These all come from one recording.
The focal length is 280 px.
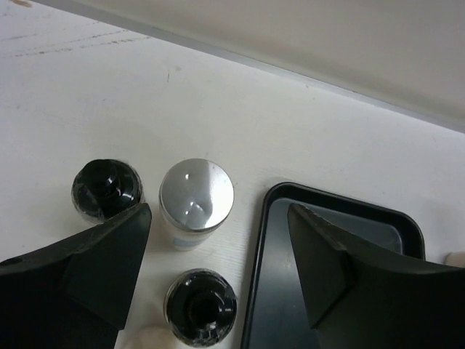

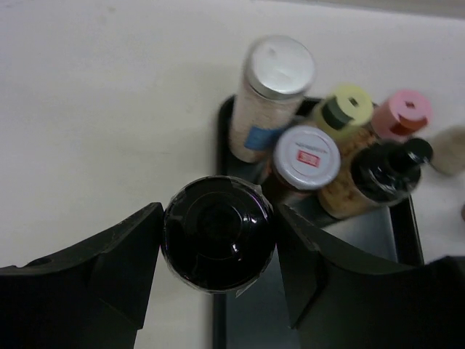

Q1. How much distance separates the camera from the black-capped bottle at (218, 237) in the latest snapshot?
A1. 12.7 centimeters.

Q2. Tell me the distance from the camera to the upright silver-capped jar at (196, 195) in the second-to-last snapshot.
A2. 21.8 centimeters.

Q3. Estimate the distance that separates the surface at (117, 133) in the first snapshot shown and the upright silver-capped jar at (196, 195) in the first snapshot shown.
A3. 21.6 centimeters.

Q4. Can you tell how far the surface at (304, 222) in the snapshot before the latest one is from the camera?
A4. 12.2 centimeters.

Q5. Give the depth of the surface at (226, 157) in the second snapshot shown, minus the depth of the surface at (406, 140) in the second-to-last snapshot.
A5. -13.0 centimeters.

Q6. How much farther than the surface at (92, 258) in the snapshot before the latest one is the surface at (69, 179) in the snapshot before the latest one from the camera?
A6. 25.7 centimeters.

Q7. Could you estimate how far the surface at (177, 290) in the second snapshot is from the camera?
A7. 30.7 centimeters.

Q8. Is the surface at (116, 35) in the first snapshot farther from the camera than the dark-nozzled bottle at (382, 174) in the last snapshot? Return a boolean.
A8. True

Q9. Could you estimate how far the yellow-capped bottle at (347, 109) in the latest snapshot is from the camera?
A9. 27.2 centimeters.

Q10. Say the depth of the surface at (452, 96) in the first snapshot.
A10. 47.8 centimeters.

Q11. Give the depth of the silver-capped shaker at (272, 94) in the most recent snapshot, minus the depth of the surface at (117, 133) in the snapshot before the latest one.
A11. -15.3 centimeters.

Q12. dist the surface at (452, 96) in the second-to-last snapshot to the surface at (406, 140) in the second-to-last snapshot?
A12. 10.6 centimeters.

